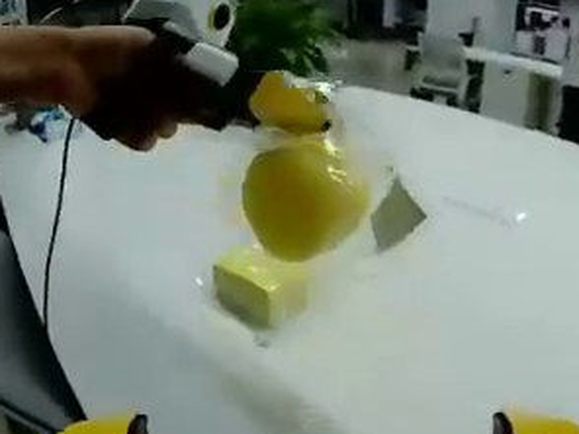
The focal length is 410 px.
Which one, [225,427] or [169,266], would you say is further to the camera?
[169,266]

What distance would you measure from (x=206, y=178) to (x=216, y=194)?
70 mm

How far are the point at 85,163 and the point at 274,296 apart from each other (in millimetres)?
666

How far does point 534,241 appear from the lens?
1.630 feet

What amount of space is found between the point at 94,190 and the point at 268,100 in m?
0.567

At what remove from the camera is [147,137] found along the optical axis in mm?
303

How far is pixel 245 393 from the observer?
0.314 meters

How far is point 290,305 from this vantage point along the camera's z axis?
1.326 feet

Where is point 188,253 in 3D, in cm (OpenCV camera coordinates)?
(-12.6, 4.4, 50.7)

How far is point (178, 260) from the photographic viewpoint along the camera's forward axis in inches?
19.33

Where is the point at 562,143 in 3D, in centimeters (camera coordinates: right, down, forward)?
(71.3, -20.4, 90.8)

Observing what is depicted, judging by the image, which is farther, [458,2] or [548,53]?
[458,2]

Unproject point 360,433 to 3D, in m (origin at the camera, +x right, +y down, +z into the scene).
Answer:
(0.052, 0.161, 0.275)

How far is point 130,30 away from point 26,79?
0.278 feet

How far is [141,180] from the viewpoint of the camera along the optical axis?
28.35 inches

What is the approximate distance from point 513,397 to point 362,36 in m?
5.978

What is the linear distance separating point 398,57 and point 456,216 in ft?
18.138

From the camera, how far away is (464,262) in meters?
0.464

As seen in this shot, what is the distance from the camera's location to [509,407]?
0.909ft

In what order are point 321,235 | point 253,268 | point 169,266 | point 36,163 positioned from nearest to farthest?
point 321,235 < point 253,268 < point 169,266 < point 36,163

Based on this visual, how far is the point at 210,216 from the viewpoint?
23.19 inches

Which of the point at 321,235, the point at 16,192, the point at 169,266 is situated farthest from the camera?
the point at 16,192

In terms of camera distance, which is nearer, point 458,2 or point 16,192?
point 16,192
